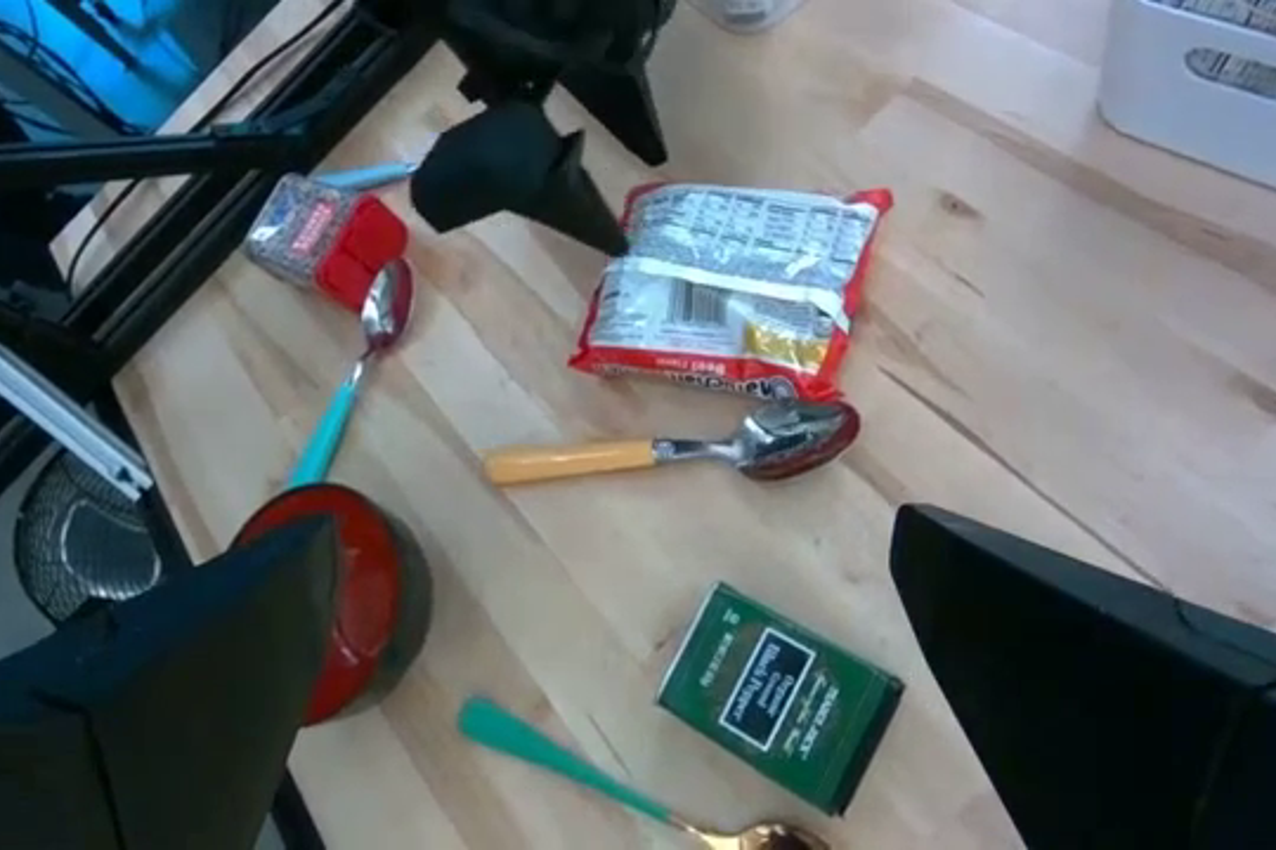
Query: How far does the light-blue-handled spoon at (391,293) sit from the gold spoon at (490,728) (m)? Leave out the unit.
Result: 0.256
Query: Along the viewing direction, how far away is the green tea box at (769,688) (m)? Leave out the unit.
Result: 0.303
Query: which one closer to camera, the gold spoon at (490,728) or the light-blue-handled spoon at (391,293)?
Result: gold spoon
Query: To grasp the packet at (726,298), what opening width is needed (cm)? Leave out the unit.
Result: 11.9
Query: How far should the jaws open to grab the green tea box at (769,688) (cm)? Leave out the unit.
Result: 5.6
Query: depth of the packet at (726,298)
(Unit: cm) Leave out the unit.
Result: 35.6
